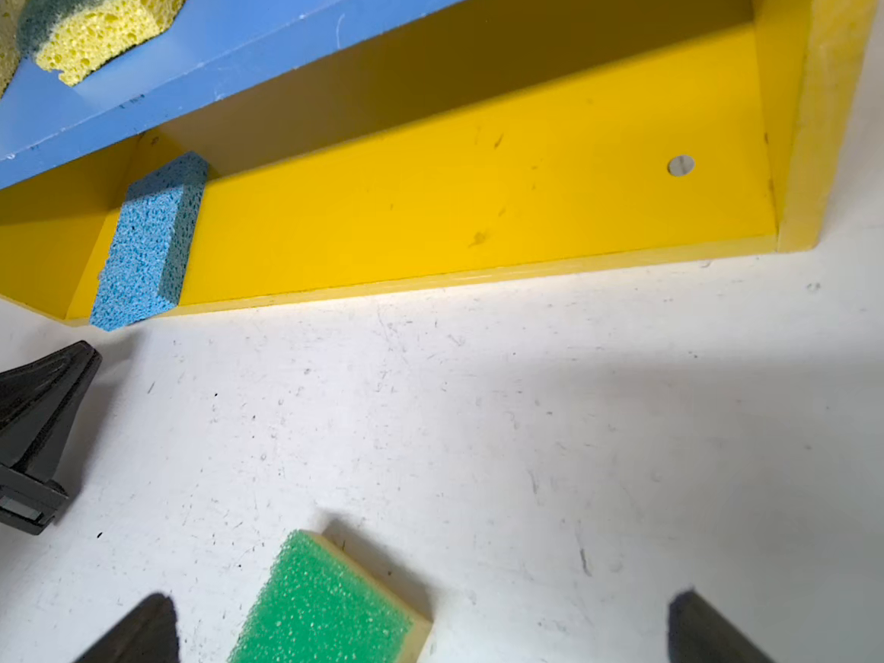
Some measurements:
Is it untrue that the bright green foam sponge at (330, 642) is not left of the light blue foam sponge at (143, 273)? no
To get the light blue foam sponge at (143, 273) more centred, should the arm rotate the camera a bit right? no
If the bright green foam sponge at (330, 642) and the light blue foam sponge at (143, 273) swapped places, would the bright green foam sponge at (330, 642) end up closer to the camera than it is now? no
If the only one of the light blue foam sponge at (143, 273) and the bright green foam sponge at (330, 642) left unmoved is the one nearest the lens, is the bright green foam sponge at (330, 642) left unmoved? yes
